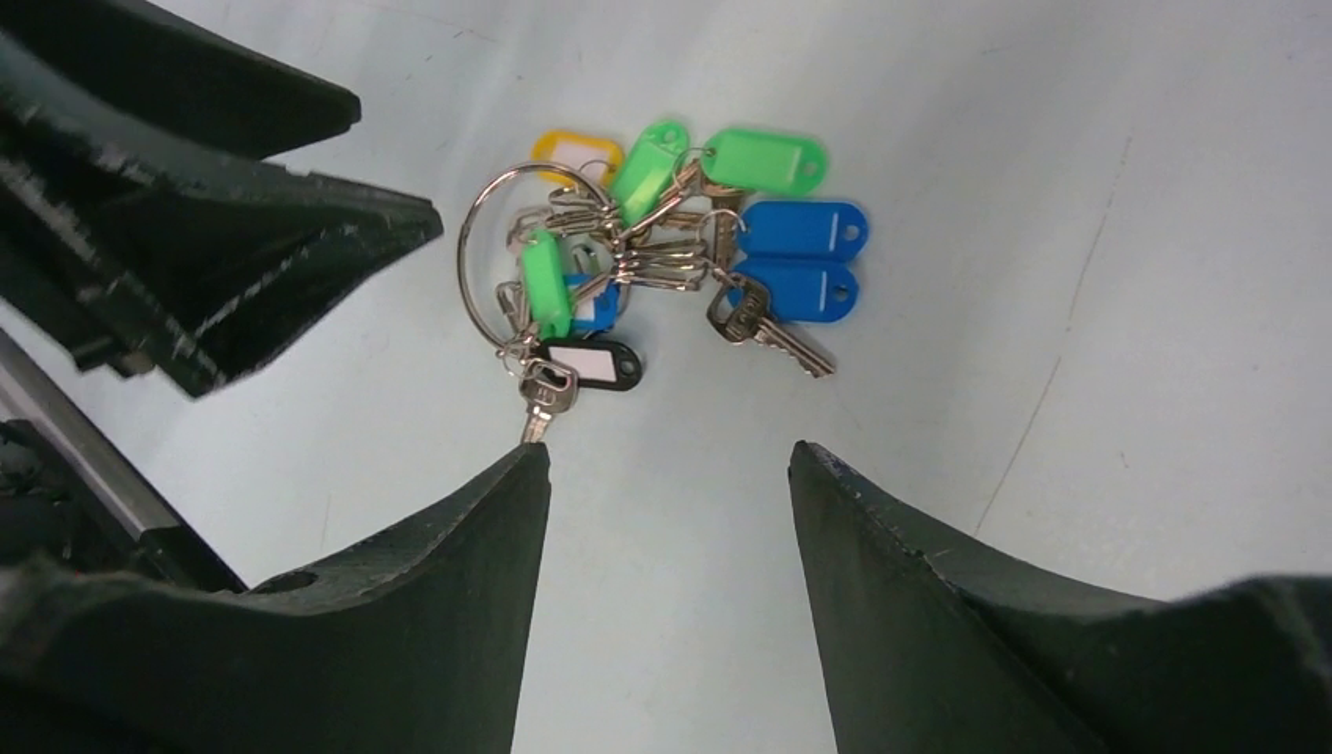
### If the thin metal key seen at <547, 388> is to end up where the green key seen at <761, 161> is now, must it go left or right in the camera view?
right

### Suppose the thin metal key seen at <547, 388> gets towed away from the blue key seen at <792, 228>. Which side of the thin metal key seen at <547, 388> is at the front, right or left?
left

